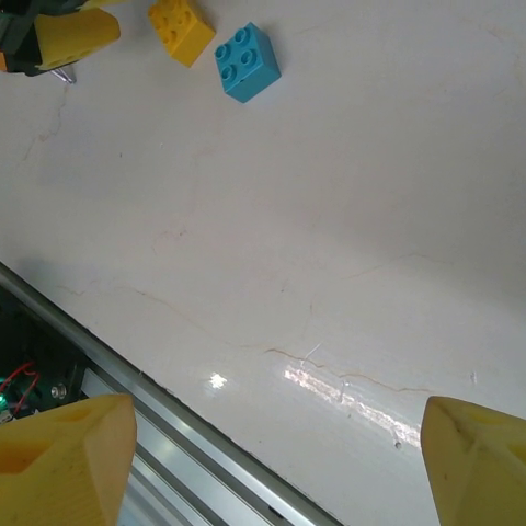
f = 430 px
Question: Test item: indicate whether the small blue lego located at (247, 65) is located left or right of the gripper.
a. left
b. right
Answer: a

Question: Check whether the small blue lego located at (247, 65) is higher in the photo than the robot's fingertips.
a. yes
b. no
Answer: a

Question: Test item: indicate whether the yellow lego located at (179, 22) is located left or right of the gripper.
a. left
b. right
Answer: a

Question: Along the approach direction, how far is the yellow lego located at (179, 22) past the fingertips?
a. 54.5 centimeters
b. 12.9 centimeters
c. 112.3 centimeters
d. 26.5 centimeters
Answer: d

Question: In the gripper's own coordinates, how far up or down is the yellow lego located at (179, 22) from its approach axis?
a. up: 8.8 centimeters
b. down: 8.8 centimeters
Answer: a

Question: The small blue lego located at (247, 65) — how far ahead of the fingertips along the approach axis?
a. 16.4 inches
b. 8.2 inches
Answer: b

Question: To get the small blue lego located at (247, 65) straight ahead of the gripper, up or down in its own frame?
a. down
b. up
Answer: b

